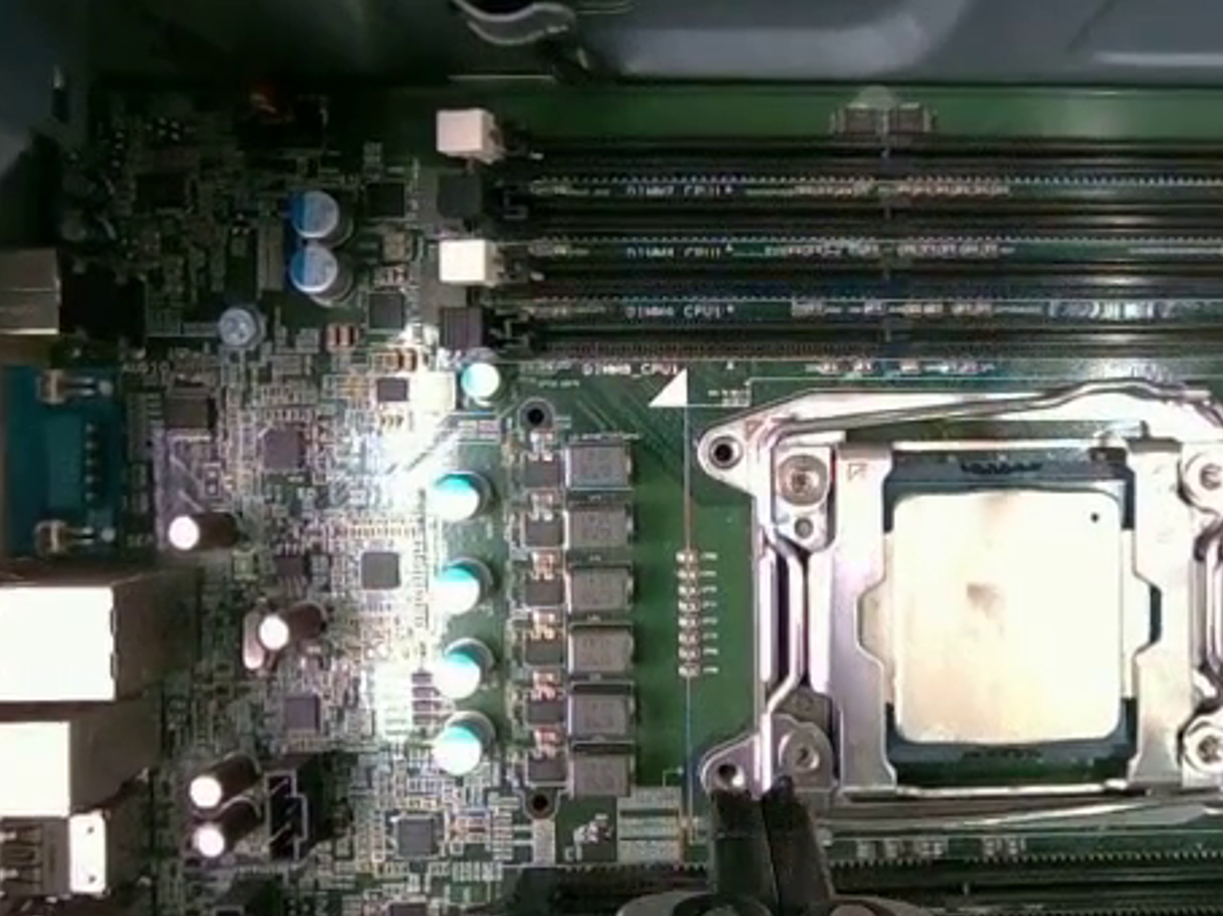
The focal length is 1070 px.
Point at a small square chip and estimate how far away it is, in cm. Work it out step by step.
Pixel: (1006, 612)
Endpoints: (860, 619), (1121, 612)
Span in the image = √((1121 - 860)² + (619 - 612)²) = 261 px
Actual span ≈ 4.4 cm
Distance from the camera = focal length × actual span / span in the image = 1070 × 4.4 / 261 = 18.0 cm
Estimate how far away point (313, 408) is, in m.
0.18
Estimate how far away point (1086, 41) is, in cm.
16.9
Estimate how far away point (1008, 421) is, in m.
0.18
